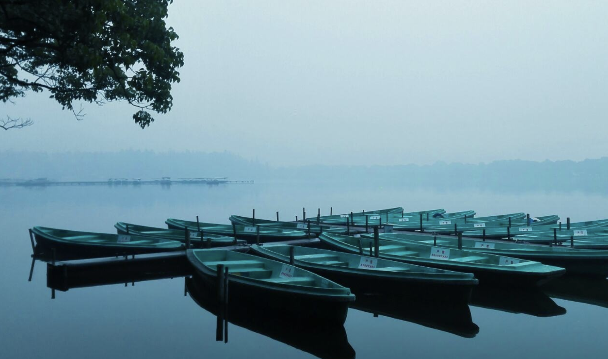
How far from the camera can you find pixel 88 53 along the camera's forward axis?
28.7ft

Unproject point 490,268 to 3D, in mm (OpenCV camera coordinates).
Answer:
(4841, 2323, 13680)

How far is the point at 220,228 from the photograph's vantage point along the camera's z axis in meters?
23.6

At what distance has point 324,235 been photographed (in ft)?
61.1

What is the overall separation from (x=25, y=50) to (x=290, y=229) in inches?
533

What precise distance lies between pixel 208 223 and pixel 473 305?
1364cm

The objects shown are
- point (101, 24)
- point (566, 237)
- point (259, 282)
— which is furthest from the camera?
point (566, 237)

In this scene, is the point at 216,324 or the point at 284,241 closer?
the point at 216,324

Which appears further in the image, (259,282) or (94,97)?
(94,97)

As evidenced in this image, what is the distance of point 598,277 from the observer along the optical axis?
53.0 ft

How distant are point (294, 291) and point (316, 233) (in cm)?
1129

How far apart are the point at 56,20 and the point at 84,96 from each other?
4.92 m

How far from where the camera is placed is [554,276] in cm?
1306

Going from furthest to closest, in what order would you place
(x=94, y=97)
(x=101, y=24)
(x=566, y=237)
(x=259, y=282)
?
1. (x=566, y=237)
2. (x=94, y=97)
3. (x=259, y=282)
4. (x=101, y=24)

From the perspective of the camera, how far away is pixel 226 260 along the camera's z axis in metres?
14.8

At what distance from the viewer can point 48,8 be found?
9016mm

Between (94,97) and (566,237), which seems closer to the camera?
(94,97)

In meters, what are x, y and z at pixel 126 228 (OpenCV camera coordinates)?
(-7.39, 2.04, 21.97)

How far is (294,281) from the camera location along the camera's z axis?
1135cm

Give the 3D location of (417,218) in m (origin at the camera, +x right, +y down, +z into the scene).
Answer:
(6.16, 2.11, 28.61)

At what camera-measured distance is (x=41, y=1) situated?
894cm

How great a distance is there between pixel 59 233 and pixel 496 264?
16950mm

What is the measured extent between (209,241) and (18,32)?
8685 millimetres
